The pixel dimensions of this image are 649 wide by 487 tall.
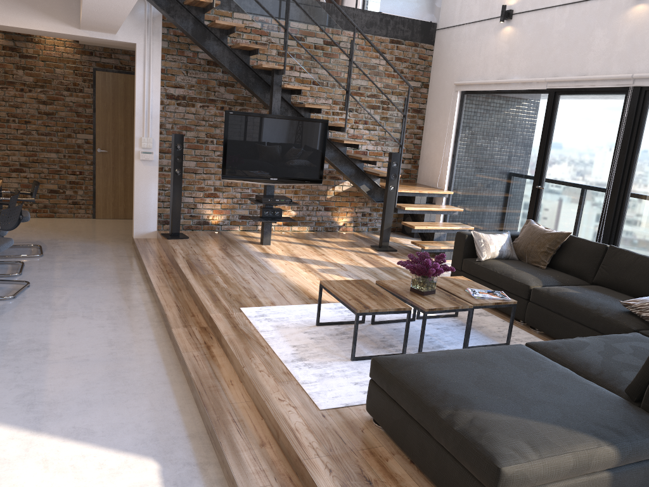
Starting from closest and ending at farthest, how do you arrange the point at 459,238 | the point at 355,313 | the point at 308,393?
1. the point at 308,393
2. the point at 355,313
3. the point at 459,238

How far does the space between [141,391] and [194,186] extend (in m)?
3.98

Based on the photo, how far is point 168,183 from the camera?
270 inches

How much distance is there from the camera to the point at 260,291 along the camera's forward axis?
4917 millimetres

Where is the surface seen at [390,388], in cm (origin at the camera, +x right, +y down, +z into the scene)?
(31, 65, 269)

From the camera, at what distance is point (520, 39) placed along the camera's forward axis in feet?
20.7

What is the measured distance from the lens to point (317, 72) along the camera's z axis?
20.6 ft

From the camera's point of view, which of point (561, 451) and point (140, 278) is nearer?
point (561, 451)

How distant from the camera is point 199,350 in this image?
3834 millimetres

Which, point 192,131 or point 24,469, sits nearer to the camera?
point 24,469

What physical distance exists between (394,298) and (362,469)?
5.05 feet

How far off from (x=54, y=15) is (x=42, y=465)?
508cm

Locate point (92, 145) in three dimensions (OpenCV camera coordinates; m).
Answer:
(-3.32, -1.52, 8.03)

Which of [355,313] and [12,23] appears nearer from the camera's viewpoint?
[355,313]

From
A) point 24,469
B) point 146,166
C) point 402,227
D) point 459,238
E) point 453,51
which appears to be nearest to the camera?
point 24,469

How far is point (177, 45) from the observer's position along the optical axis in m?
6.53

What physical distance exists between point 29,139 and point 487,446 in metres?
7.61

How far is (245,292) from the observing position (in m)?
4.86

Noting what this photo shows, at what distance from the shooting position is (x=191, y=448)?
9.47 ft

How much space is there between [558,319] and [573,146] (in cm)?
231

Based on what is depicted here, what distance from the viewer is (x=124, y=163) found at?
825cm

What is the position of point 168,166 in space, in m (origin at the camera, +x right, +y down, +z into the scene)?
(-1.89, -1.04, 6.81)

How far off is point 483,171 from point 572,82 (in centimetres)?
162
